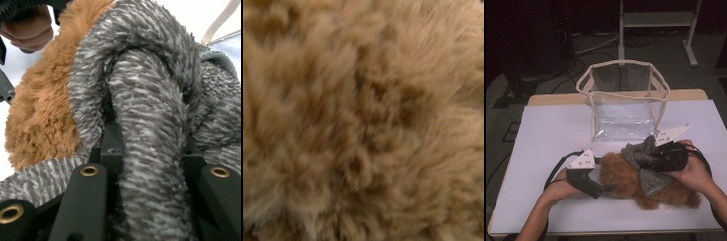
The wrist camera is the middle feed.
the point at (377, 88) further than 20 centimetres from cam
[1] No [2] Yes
[1]
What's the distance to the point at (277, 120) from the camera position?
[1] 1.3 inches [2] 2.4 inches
[2]
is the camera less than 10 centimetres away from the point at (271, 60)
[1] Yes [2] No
[1]
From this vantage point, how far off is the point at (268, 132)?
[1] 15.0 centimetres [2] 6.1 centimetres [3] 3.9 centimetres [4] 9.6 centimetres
[2]
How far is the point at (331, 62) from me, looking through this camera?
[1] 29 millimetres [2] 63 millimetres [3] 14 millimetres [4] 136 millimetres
[2]
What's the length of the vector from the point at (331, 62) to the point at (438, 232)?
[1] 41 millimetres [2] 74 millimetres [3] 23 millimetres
[1]
